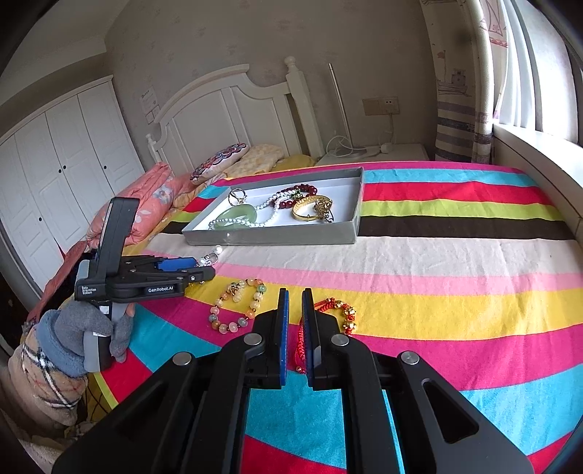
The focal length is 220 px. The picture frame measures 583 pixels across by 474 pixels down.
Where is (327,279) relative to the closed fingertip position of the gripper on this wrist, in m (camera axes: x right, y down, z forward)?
(0.034, 0.003, 0.097)

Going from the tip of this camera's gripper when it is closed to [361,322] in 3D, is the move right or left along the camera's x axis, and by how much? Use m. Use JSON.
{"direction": "right", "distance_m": 0.056}

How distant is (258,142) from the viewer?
1.245 metres

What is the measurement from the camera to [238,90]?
3.476ft

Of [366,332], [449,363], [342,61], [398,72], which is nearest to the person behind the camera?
[449,363]

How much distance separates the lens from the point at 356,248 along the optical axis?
9.88 inches

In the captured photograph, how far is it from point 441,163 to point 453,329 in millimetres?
368

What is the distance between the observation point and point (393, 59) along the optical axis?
70.2cm

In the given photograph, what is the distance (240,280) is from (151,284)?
10.8cm

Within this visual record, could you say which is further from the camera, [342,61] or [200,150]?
[200,150]

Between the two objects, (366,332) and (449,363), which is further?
(366,332)

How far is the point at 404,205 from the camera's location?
29.0cm

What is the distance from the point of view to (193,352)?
0.630ft

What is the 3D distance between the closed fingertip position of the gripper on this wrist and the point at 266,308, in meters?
0.098

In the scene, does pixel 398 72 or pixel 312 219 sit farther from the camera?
pixel 398 72

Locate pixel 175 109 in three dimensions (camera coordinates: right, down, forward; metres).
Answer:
(-0.866, -0.968, 1.285)

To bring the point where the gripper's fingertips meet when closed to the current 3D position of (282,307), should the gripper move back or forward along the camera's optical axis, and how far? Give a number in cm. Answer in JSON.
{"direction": "back", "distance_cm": 3.0}

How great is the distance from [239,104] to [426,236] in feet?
4.214

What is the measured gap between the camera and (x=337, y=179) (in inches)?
15.12

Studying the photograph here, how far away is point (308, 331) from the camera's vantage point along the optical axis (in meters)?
0.083

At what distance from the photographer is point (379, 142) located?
999 mm

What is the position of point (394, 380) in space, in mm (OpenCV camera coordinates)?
(35, 49, 62)

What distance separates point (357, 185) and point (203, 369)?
1.179 feet

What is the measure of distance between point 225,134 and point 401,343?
1.472 metres

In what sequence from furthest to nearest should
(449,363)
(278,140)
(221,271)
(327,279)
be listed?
(278,140)
(221,271)
(327,279)
(449,363)

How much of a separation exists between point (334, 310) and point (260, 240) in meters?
0.151

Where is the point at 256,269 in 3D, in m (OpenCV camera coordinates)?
(-0.045, 0.034, 0.273)
